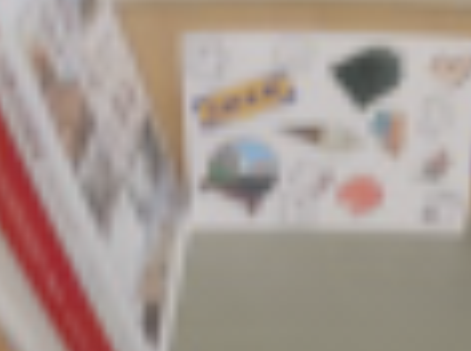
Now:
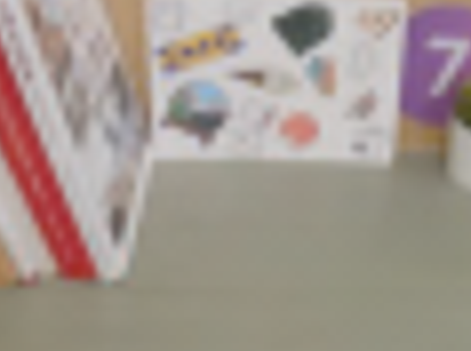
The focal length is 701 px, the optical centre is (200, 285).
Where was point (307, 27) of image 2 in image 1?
[372, 75]
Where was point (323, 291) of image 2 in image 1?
out of view
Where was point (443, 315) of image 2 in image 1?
out of view
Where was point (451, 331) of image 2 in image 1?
out of view
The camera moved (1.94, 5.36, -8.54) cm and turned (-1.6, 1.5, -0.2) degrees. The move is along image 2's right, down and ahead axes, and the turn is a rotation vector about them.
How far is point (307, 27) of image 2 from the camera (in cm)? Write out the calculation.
Same point in image 1: (372, 75)
Lens distortion: too large to triangulate
Depth by eye ≈ 54.3 cm
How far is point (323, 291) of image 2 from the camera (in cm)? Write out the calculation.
Same point in image 1: out of view, so can't triangulate
Depth by eye ≈ 49.5 cm
